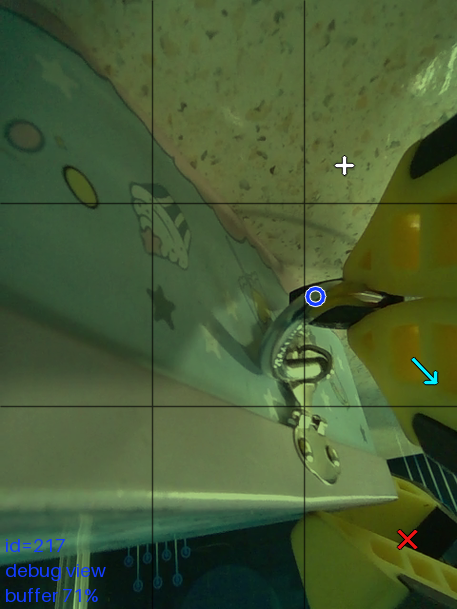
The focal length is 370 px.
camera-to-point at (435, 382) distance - 5.8 centimeters
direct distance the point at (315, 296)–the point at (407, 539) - 16.1 centimeters
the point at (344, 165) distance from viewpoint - 9.7 centimeters
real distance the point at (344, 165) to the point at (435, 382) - 6.2 centimeters
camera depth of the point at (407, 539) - 17.6 centimeters
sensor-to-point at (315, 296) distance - 8.3 centimeters
